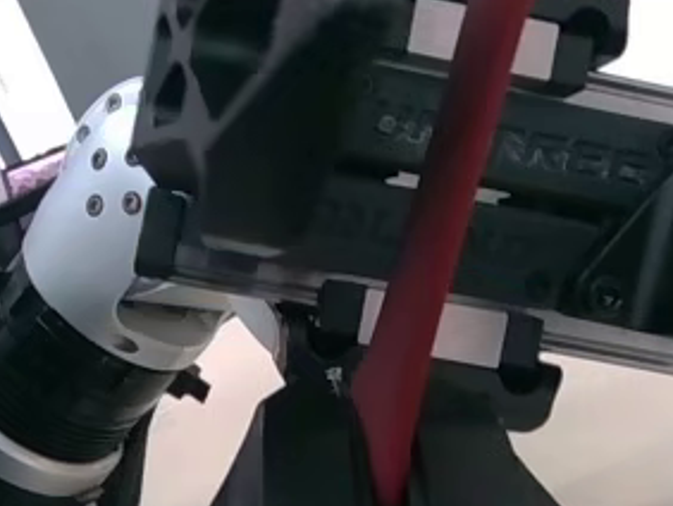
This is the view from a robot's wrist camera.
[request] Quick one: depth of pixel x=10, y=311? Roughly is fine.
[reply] 0.25 m
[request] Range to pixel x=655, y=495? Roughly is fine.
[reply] 0.30 m
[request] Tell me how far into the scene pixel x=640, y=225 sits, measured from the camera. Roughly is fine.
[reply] 0.11 m
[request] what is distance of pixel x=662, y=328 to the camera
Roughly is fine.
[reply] 0.11 m
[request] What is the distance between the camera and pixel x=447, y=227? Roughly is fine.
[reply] 0.07 m
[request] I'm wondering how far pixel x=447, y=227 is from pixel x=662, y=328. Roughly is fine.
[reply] 0.04 m
